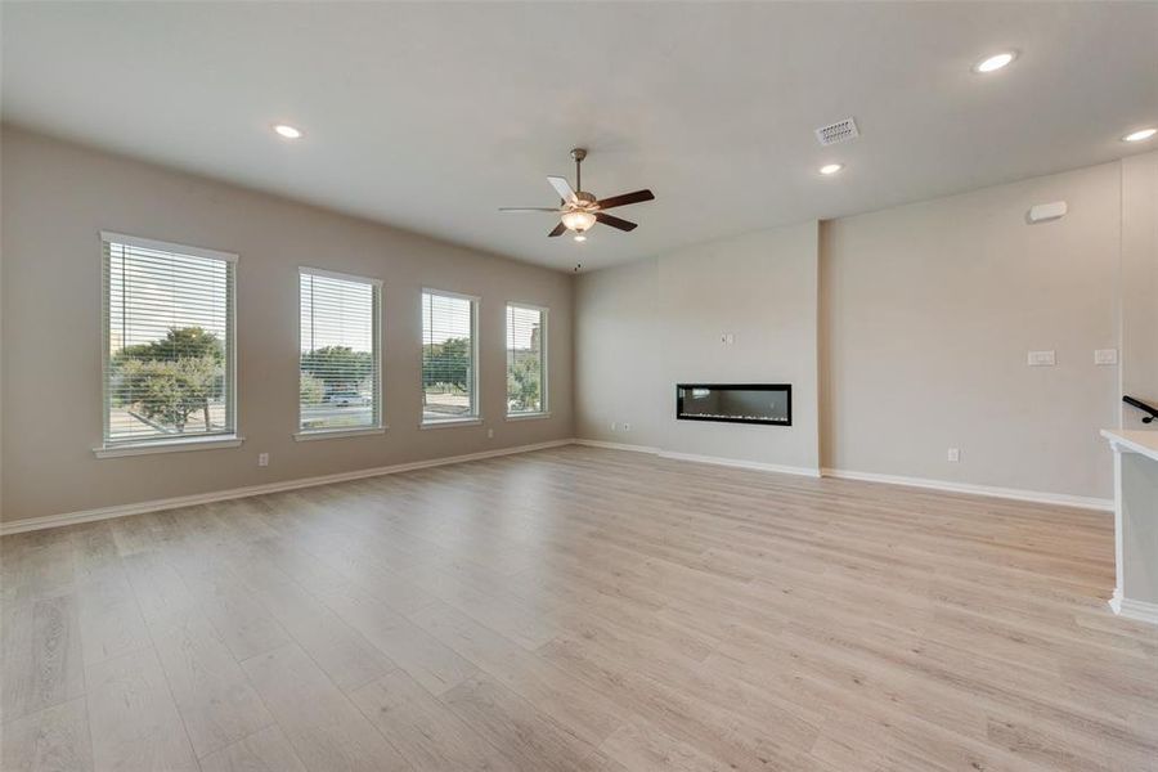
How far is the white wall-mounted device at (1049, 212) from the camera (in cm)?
405.9
